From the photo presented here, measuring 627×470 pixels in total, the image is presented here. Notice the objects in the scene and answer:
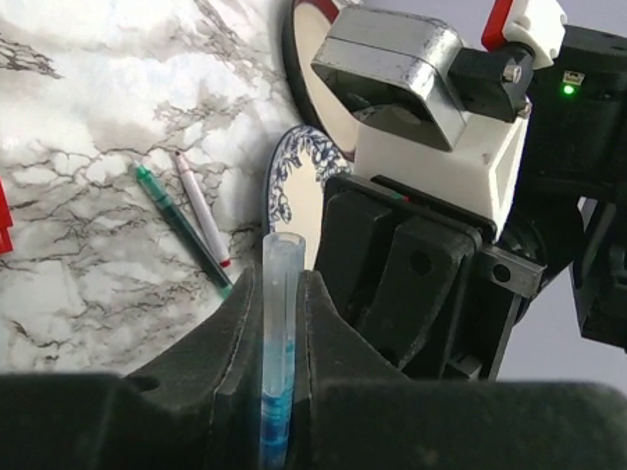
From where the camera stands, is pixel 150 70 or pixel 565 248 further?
pixel 150 70

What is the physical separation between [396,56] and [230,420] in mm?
108

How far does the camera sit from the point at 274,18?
21.20 inches

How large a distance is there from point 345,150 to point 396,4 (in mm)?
387

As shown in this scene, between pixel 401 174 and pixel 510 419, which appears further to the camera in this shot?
pixel 401 174

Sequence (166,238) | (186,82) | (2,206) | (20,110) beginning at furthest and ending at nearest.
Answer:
(186,82)
(166,238)
(20,110)
(2,206)

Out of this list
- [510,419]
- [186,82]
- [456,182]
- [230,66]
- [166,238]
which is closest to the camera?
[510,419]

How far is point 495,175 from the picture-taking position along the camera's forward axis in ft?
0.558

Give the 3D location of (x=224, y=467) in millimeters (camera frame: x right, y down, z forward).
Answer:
(-13, 34, 79)

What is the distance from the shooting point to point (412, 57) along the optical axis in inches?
5.78

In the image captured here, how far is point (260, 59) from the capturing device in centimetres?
49.5

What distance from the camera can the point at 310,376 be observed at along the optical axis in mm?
80

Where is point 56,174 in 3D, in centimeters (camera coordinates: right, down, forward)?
(-13.2, -3.1, 27.6)

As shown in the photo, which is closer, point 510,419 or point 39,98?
point 510,419

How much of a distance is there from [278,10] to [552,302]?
0.500m

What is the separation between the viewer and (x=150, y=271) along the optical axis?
0.323m

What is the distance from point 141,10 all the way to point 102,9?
0.125 ft

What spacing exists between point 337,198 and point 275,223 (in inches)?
10.52

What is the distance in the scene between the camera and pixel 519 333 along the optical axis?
0.732 meters

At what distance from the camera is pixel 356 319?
18.2 centimetres

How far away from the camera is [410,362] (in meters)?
0.183

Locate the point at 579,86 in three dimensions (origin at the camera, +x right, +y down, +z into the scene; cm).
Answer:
(9.9, -5.5, 20.2)

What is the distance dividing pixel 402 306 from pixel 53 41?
24.3cm
